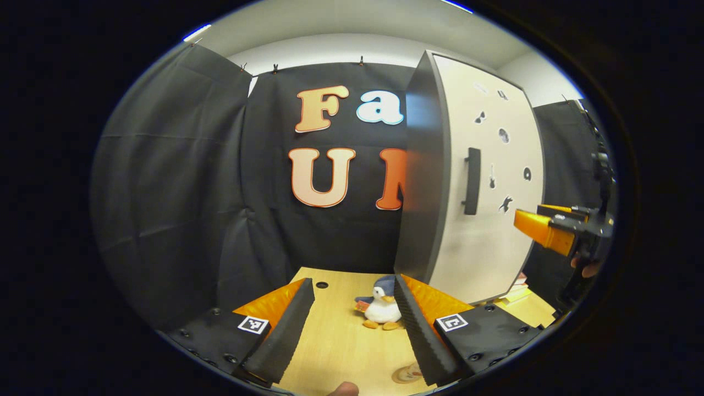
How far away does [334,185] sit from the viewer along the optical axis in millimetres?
846

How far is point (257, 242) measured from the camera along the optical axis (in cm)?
85.2

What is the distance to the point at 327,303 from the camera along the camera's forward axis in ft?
1.948

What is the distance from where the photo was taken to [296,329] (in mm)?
84

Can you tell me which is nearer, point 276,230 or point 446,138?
point 446,138

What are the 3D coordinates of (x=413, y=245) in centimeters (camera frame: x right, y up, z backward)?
(17.3, -14.9, -49.6)

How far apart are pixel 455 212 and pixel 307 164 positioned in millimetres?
722

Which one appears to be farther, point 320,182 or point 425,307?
point 320,182

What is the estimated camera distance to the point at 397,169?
0.797m

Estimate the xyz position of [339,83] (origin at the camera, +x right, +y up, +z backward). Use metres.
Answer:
(-0.089, 0.763, -0.802)

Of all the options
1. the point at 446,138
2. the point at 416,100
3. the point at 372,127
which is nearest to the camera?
the point at 446,138

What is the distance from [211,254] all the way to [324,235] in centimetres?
59.8

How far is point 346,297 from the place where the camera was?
0.648m

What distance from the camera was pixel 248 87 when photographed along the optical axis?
72.5 centimetres

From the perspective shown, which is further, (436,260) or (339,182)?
(339,182)

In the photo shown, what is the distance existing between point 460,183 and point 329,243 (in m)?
0.737

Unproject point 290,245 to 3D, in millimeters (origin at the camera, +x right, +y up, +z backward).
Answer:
(-365, -287, -932)

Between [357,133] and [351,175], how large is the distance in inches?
9.35

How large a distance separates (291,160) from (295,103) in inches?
15.12

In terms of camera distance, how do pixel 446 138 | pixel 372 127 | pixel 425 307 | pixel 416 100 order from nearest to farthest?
pixel 425 307
pixel 446 138
pixel 416 100
pixel 372 127

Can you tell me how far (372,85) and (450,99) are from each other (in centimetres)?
70.9

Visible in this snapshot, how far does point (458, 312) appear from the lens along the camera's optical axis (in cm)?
7.2

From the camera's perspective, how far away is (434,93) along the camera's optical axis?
32.6 cm
